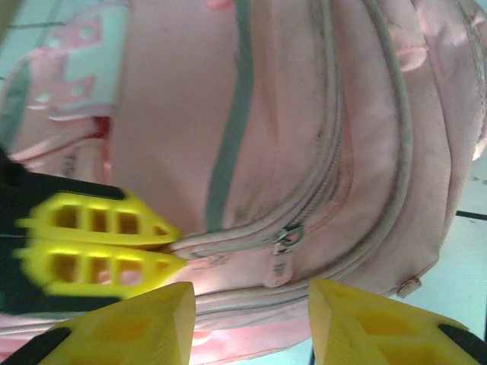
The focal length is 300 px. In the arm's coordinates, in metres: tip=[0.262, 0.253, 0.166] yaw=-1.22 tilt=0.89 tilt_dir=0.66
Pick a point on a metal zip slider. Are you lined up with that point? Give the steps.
Metal zip slider: at (285, 240)
Going straight down, the gripper lands at: (293, 298)
Error right in the image ≈ 0.004 m
Error up in the image ≈ 0.024 m
Image right, in the arm's axes = (cos(yaw), sin(yaw)) = (cos(-1.22), sin(-1.22)) = (0.344, -0.939)
Image up, in the arm's axes = (-sin(yaw), cos(yaw)) = (0.939, 0.344)
Move = error right * image right + error up * image up = 0.004 * (0.344, -0.939) + 0.024 * (0.939, 0.344) = (0.024, 0.004) m
Target = tip + move = (0.262, 0.253) + (0.024, 0.004) = (0.286, 0.257) m
Length of the move = sqrt(0.024^2 + 0.004^2) = 0.024 m
Lined up (within 0.02 m)? 0.024 >= 0.02, so no
